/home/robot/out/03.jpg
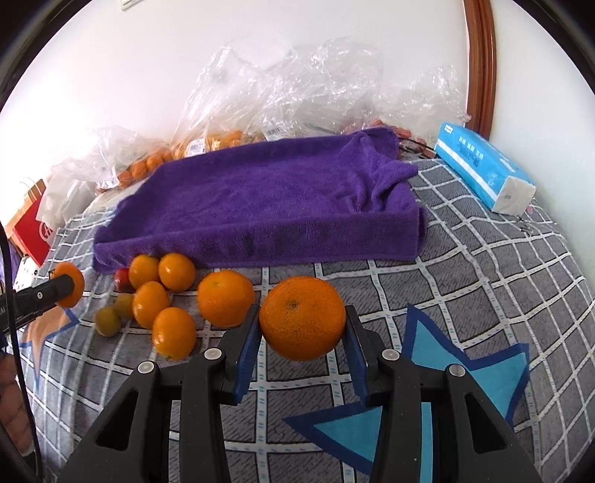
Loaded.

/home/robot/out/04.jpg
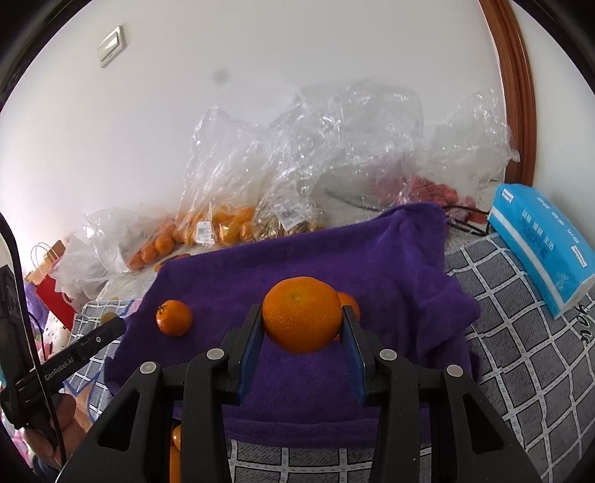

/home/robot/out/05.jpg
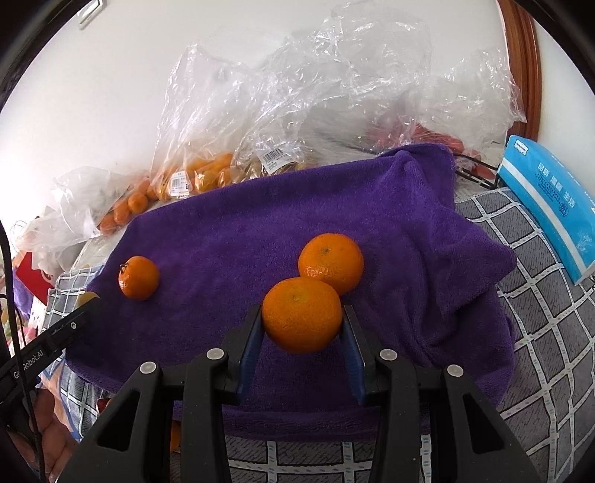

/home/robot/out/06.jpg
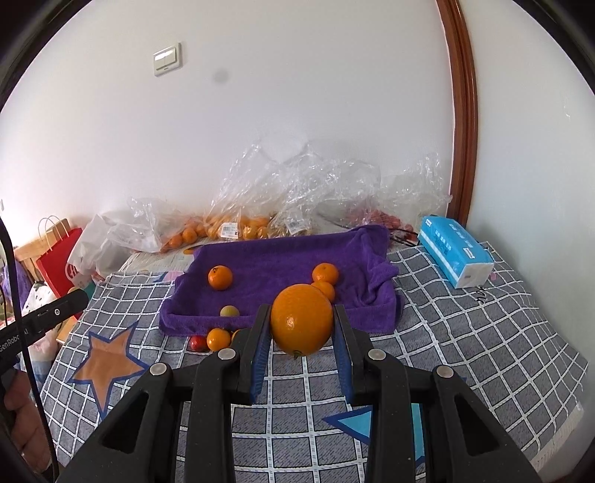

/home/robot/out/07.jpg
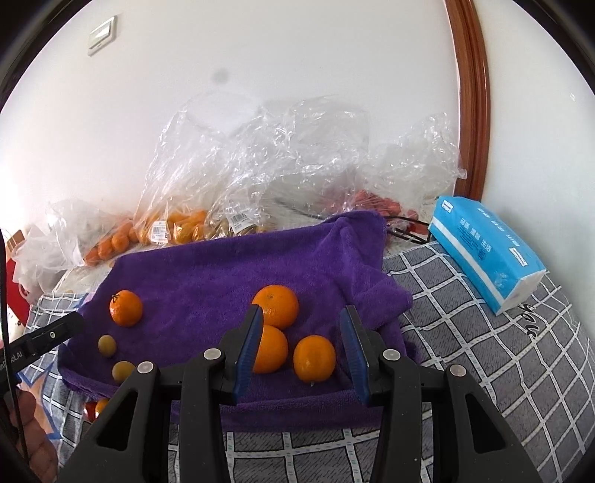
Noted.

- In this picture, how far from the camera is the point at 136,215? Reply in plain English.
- About 34.4 centimetres from the camera.
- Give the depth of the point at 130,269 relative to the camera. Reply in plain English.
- It's roughly 25.5 centimetres from the lens.
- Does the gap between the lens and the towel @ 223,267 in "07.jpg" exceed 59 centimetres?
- no
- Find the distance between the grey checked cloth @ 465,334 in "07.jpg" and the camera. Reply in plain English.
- Its depth is about 15.7 centimetres.
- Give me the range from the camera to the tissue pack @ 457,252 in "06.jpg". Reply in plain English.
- About 31.5 centimetres from the camera.
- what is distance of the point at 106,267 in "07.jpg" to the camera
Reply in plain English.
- Somewhere near 30.8 centimetres.
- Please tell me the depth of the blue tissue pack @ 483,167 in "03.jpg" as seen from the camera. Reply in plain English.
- Around 19.9 centimetres.
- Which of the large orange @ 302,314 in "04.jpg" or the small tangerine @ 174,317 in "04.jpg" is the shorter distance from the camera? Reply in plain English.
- Looks like the large orange.
